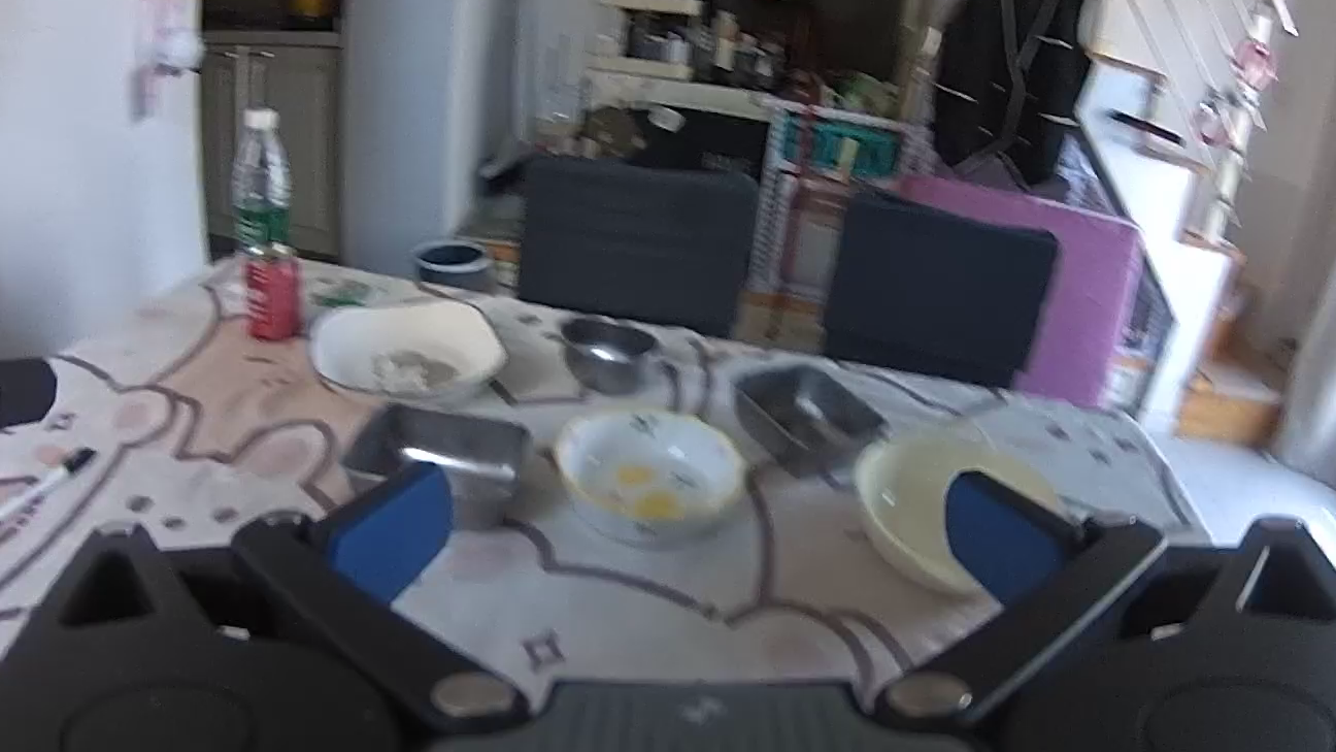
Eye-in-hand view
Let's figure out how wide the ceramic bowl @ (652,479) is.
(A) 14.4 cm (B) 58.1 cm (C) 28.9 cm (D) 7.2 cm
-> (A) 14.4 cm
Checking: how far is the white plate @ (452,334) from the steel bowl @ (606,353)?
(A) 6.8 cm (B) 27.0 cm (C) 17.0 cm (D) 10.7 cm
-> (C) 17.0 cm
